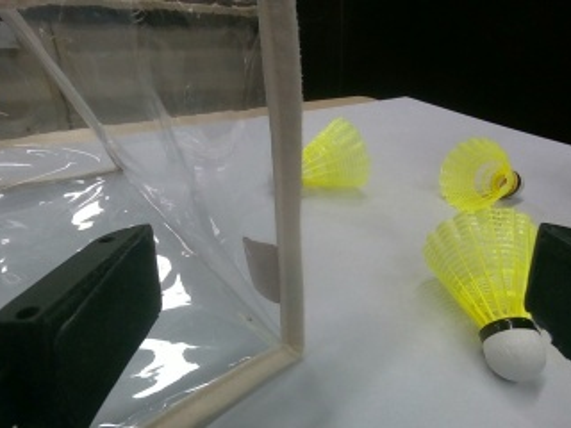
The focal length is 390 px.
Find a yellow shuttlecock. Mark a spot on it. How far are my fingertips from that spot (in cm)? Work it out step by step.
Where the fingertips would meet: at (337, 239), depth ≈ 11.4 cm
Yellow shuttlecock: at (336, 156), depth ≈ 32.4 cm
Forward = object depth - fingertip depth = 32.4 - 11.4 = 21.0 cm
Right of the fingertips ≈ 1.7 cm
Down from the fingertips ≈ -5.6 cm
Straight-line distance = √(forward² + right² + down²) = √(21.0² + 1.7² + (-5.6)²) = 21.8 cm
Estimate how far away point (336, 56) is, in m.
1.239
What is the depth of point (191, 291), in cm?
21.7
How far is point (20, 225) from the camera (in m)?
0.254
